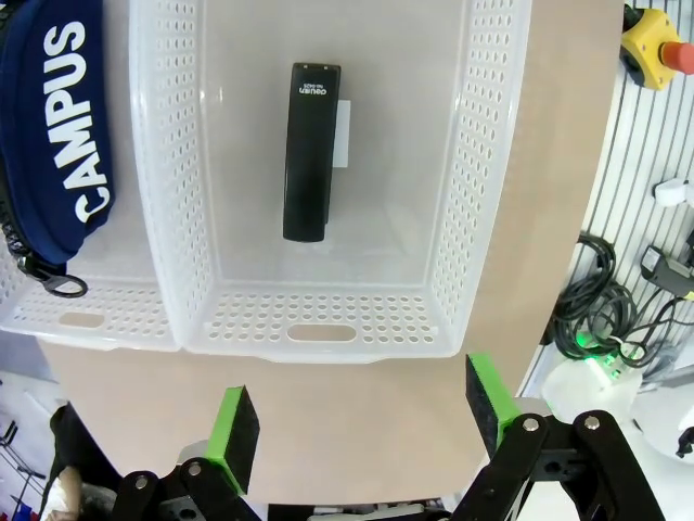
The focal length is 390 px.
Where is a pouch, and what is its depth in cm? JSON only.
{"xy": [53, 131], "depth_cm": 20.2}
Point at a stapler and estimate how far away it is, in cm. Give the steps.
Position in the image: (311, 151)
Opposite edges: (302, 241), (316, 64)
Size in the image = √((316 − 302)² + (241 − 64)²) = 178 px
True size ≈ 11.3 cm
Depth = focal length × true size ÷ size in the image = 390 × 11.3 ÷ 178 = 24.8 cm
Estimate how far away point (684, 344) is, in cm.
60.6
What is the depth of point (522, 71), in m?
0.19
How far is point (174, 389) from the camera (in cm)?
40.9
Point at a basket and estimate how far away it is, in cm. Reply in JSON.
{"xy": [483, 173], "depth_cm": 23.7}
